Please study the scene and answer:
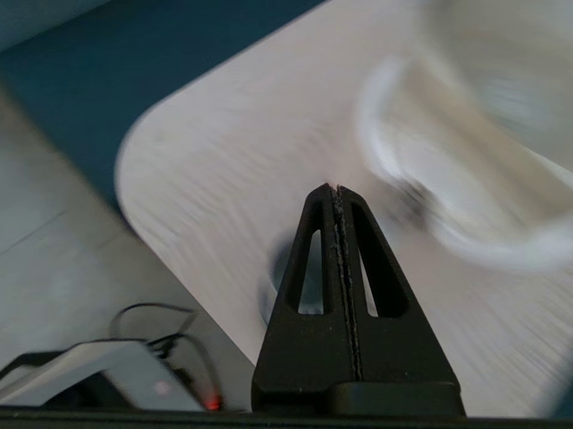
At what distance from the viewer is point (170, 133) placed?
0.583m

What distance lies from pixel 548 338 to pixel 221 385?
865 millimetres

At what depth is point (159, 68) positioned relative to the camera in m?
0.906

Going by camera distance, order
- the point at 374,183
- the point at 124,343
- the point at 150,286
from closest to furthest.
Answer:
the point at 374,183
the point at 124,343
the point at 150,286

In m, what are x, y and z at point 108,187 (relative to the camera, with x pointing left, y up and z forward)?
(0.360, 0.054, 0.786)

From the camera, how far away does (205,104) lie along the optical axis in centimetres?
60.6

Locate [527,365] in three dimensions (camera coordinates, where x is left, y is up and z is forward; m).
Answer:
(-0.294, -0.185, 0.459)

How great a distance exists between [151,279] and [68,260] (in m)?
0.289

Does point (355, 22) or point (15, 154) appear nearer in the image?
point (355, 22)

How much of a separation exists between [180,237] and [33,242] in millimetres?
1088

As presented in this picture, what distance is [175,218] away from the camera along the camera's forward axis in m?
0.528

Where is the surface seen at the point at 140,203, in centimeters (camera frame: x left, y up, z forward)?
(20.1, 1.5, 53.6)

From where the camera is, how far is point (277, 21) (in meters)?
0.985

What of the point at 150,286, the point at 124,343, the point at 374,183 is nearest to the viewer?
the point at 374,183

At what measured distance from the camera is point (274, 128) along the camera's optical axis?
591mm

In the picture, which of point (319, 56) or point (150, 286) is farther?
point (150, 286)

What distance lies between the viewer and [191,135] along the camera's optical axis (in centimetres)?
58.2

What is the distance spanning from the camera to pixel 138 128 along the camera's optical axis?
582 millimetres

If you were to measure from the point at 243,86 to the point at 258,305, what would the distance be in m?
0.352

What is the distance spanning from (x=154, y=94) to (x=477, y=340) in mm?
799

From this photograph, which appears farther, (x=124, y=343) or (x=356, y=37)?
(x=124, y=343)

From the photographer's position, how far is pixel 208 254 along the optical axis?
1.670ft

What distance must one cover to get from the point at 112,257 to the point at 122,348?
444 millimetres
